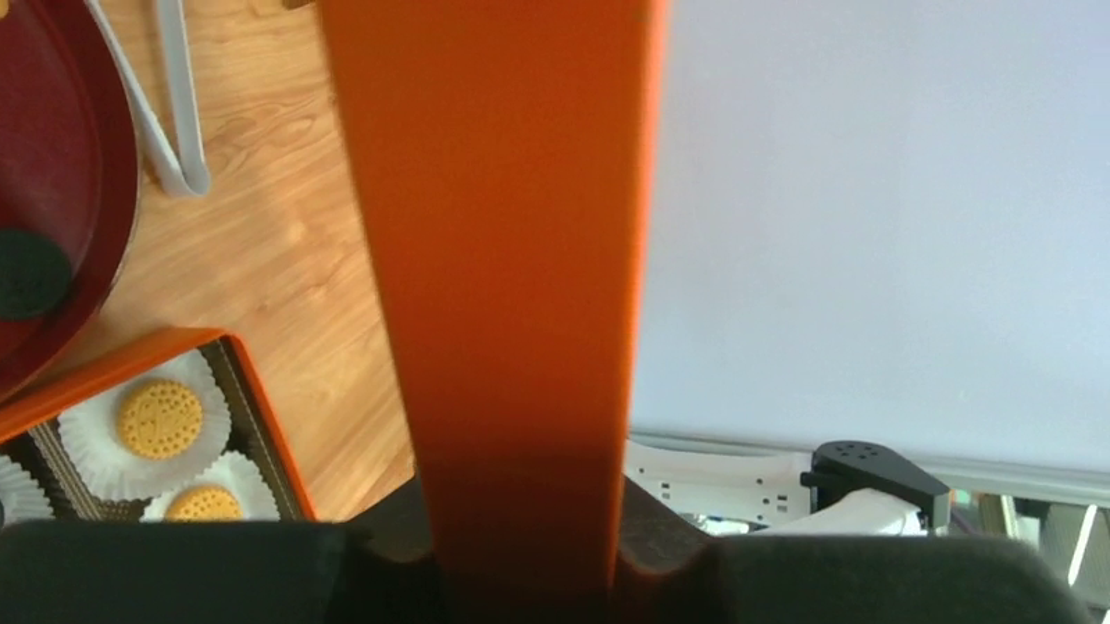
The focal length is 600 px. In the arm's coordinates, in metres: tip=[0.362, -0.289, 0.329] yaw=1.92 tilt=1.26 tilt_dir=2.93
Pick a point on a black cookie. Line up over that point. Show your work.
Black cookie: pixel (11, 267)
Spot straight below the gripper: (45, 387)
Gap right in the picture: about -0.012 m
Gap up in the picture: about 0.060 m
Picture right, in the arm's axes = (cos(yaw), sin(yaw)) = (cos(1.92), sin(1.92)) = (-0.342, 0.940)
Picture up, in the arm's axes = (-sin(yaw), cos(yaw)) = (-0.940, -0.342)
Move = gap right * picture right + gap up * picture up = -0.012 * (-0.342, 0.940) + 0.060 * (-0.940, -0.342) = (-0.052, -0.032) m
Target = tip + move = (0.362, -0.289) + (-0.052, -0.032) = (0.310, -0.321) m
Distance to move = sqrt((-0.052)^2 + (-0.032)^2) = 0.061 m
Lined up already (within 0.02 m)? 0.061 >= 0.02, so no
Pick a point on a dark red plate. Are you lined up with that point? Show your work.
Dark red plate: pixel (36, 167)
Spot straight below the gripper: (45, 387)
Gap right in the picture: about -0.003 m
Gap up in the picture: about 0.116 m
Picture right, in the arm's axes = (cos(yaw), sin(yaw)) = (cos(1.92), sin(1.92)) = (-0.342, 0.940)
Picture up, in the arm's axes = (-sin(yaw), cos(yaw)) = (-0.940, -0.342)
Move = gap right * picture right + gap up * picture up = -0.003 * (-0.342, 0.940) + 0.116 * (-0.940, -0.342) = (-0.108, -0.042) m
Target = tip + move = (0.362, -0.289) + (-0.108, -0.042) = (0.254, -0.331) m
Distance to move = sqrt((-0.108)^2 + (-0.042)^2) = 0.116 m
Lined up (within 0.02 m)? 0.116 >= 0.02, so no
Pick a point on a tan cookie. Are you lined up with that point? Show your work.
Tan cookie: pixel (203, 503)
Spot straight below the gripper: (45, 387)
Gap right in the picture: about -0.082 m (measured parallel to the ground, though from here the point appears right of the landing spot)
Gap up in the picture: about -0.009 m
Picture right, in the arm's axes = (cos(yaw), sin(yaw)) = (cos(1.92), sin(1.92)) = (-0.342, 0.940)
Picture up, in the arm's axes = (-sin(yaw), cos(yaw)) = (-0.940, -0.342)
Move = gap right * picture right + gap up * picture up = -0.082 * (-0.342, 0.940) + (-0.009) * (-0.940, -0.342) = (0.037, -0.074) m
Target = tip + move = (0.362, -0.289) + (0.037, -0.074) = (0.399, -0.363) m
Distance to move = sqrt(0.037^2 + (-0.074)^2) = 0.083 m
Lined up (within 0.02 m)? 0.083 >= 0.02, so no
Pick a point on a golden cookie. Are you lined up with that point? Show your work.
Golden cookie: pixel (159, 420)
Spot straight below the gripper: (45, 387)
Gap right in the picture: about 0.066 m
Gap up in the picture: about -0.020 m
Picture right, in the arm's axes = (cos(yaw), sin(yaw)) = (cos(1.92), sin(1.92)) = (-0.342, 0.940)
Picture up, in the arm's axes = (-sin(yaw), cos(yaw)) = (-0.940, -0.342)
Move = gap right * picture right + gap up * picture up = 0.066 * (-0.342, 0.940) + (-0.020) * (-0.940, -0.342) = (-0.004, 0.069) m
Target = tip + move = (0.362, -0.289) + (-0.004, 0.069) = (0.358, -0.220) m
Distance to move = sqrt((-0.004)^2 + 0.069^2) = 0.069 m
Lined up (within 0.02 m)? 0.069 >= 0.02, so no
